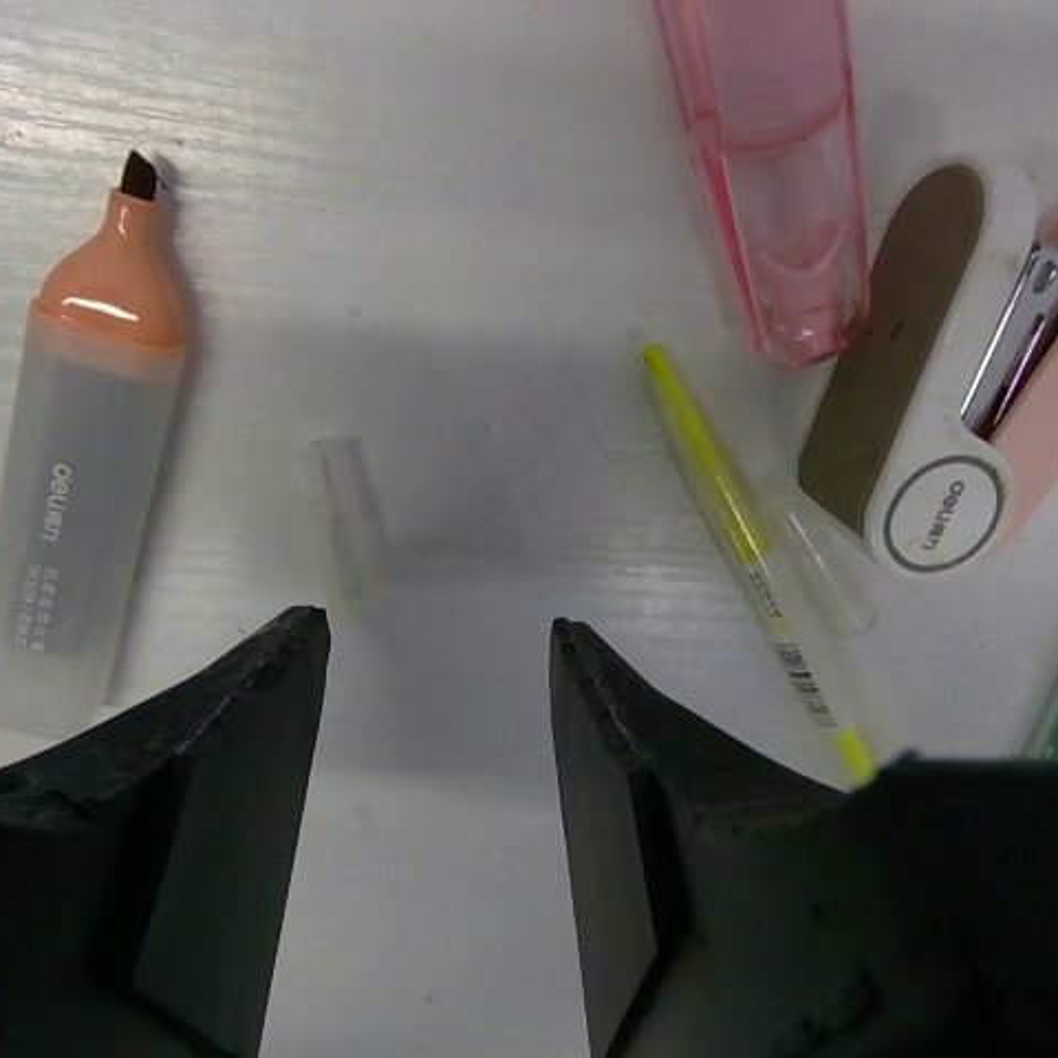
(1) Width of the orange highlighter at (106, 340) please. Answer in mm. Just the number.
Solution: 23
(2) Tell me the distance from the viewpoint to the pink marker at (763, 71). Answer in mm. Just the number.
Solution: 127
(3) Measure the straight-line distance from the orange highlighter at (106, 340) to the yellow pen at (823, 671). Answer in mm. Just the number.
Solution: 152
